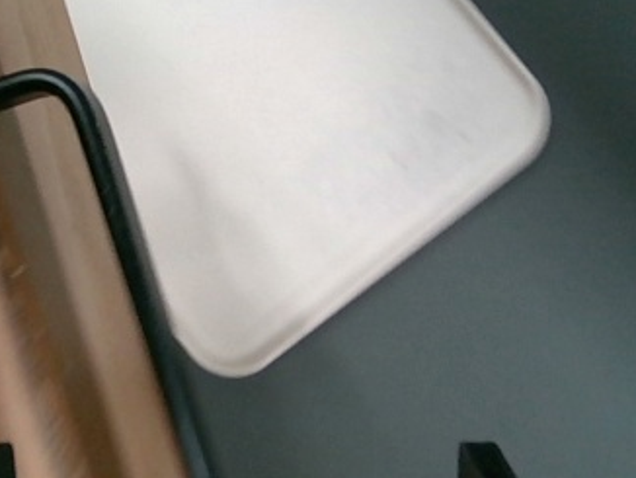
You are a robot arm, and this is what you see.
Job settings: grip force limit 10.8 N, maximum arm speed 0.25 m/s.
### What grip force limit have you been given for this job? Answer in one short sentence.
The grip force limit is 10.8 N.

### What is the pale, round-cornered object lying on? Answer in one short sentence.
It is lying on a dark grey surface.

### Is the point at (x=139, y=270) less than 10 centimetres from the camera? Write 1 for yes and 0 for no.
0

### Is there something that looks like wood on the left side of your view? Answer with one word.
Yes

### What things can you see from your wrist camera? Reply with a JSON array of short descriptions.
["white flat object with rounded corners", "black curved bar or rim", "light brown wood-like surface", "dark grey surface", "black gripper tips"]

